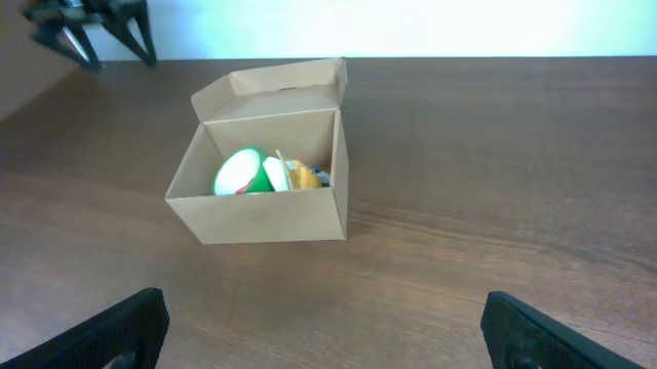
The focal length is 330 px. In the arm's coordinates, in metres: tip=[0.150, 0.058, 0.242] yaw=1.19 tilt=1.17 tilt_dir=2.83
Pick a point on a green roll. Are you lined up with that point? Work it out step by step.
Green roll: pixel (240, 178)
Where the gripper would land if it went straight down: below the image
Error right in the image ≈ -0.142 m
Error up in the image ≈ 0.242 m
Image right, in the arm's axes = (cos(yaw), sin(yaw)) = (cos(1.19), sin(1.19)) = (0.372, 0.928)
Image up, in the arm's axes = (-sin(yaw), cos(yaw)) = (-0.928, 0.372)
Move = error right × image right + error up × image up = -0.142 × (0.372, 0.928) + 0.242 × (-0.928, 0.372) = (-0.277, -0.042) m
Goal = tip + move = (0.150, 0.058) + (-0.277, -0.042) = (-0.127, 0.016) m
Distance to move = √((-0.277)² + (-0.042)²) = 0.280 m
Lined up (within 0.02 m)? 0.280 ≥ 0.02, so no
